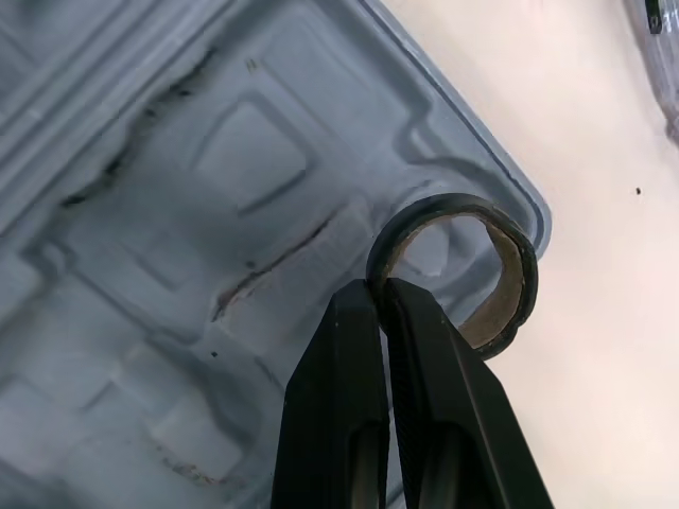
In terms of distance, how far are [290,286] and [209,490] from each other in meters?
0.069

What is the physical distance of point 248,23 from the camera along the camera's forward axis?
109mm

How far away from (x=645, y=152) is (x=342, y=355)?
144 mm

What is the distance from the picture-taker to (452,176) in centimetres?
12.3

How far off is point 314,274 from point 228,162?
1.58 inches

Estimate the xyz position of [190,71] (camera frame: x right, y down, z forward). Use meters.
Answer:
(-0.038, -0.049, 0.108)

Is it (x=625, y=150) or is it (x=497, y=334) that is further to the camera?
(x=625, y=150)

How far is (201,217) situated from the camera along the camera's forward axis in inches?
4.58

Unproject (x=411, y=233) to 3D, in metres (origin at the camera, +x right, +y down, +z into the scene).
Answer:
(0.018, -0.005, 0.099)

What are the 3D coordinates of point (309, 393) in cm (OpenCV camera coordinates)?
(-0.4, 2.2, 6.4)

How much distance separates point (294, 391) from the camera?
6.6 centimetres

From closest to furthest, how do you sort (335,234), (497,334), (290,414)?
(290,414)
(497,334)
(335,234)

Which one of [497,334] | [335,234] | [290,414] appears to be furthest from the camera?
[335,234]

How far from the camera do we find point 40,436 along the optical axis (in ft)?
0.384

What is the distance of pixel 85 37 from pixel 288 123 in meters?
0.052

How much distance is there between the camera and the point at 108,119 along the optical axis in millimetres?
104

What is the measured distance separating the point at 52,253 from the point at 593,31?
0.179m

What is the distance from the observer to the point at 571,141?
13.6cm

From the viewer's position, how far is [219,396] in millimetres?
124

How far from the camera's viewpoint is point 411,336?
0.071 metres

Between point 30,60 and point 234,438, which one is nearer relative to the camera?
point 30,60

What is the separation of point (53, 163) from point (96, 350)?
0.052 meters
